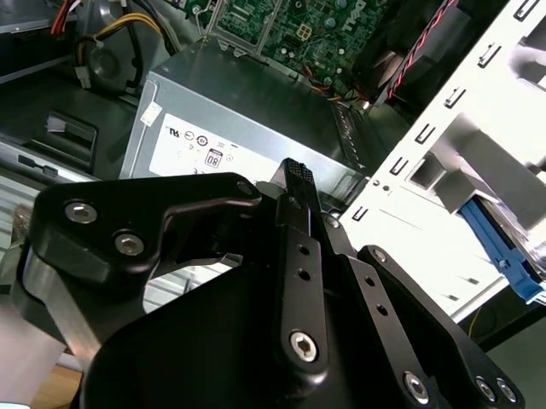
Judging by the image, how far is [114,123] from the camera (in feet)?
1.001

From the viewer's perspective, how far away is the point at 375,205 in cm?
20.4

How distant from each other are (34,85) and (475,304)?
0.606 m

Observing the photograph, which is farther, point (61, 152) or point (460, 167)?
point (460, 167)

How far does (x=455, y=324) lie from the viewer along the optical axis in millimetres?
97

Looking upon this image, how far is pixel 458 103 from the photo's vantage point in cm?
16.8

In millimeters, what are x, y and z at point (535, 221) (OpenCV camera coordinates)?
(190, 14, 240)

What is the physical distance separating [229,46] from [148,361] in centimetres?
27.4

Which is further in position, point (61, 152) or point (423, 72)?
point (61, 152)

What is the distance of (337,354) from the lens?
0.246ft

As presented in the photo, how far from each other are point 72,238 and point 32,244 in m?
0.011

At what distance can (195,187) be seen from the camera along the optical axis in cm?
10.2

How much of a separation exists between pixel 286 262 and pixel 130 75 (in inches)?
12.45

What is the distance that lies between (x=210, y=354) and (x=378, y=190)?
0.520 ft

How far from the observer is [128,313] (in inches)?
2.72

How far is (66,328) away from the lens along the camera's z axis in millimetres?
69

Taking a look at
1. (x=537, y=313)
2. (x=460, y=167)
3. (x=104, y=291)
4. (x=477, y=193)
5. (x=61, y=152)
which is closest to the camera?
(x=104, y=291)

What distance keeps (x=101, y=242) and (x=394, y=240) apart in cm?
42.2

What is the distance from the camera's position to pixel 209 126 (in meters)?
0.198

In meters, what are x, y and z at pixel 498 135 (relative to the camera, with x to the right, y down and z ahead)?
(0.236, -0.070, 0.348)

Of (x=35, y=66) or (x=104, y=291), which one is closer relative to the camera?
(x=104, y=291)

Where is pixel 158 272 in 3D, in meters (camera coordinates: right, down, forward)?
(-0.031, 0.019, 0.091)

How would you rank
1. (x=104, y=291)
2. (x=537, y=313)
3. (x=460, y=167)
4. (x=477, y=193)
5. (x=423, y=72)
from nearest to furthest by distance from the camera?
1. (x=104, y=291)
2. (x=423, y=72)
3. (x=477, y=193)
4. (x=460, y=167)
5. (x=537, y=313)
